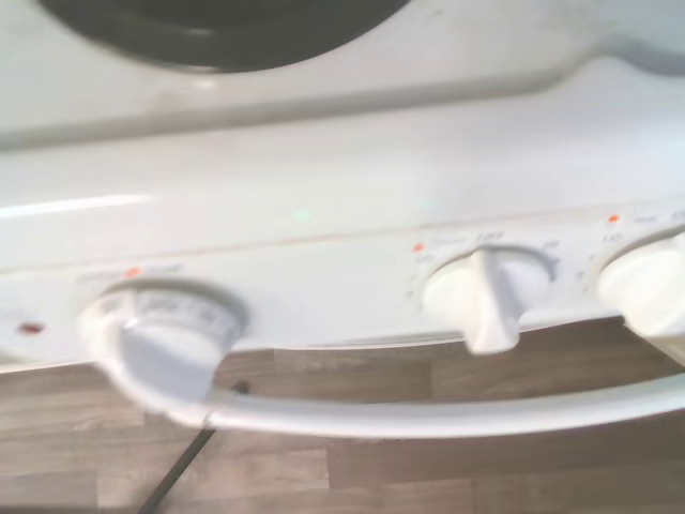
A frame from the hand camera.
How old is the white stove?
The photo can't show how old the stove is.
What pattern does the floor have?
Wood-grain planks
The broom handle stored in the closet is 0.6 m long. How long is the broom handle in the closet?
0.6 m
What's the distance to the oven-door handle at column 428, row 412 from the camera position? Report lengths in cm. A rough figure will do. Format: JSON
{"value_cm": 34}
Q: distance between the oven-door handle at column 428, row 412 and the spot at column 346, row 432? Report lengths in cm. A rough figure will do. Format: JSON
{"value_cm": 5}
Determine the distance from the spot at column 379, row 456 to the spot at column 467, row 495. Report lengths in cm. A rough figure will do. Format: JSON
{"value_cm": 16}
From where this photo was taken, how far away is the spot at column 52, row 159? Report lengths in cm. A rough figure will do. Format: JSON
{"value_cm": 21}
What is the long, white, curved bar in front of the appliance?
The oven door handle
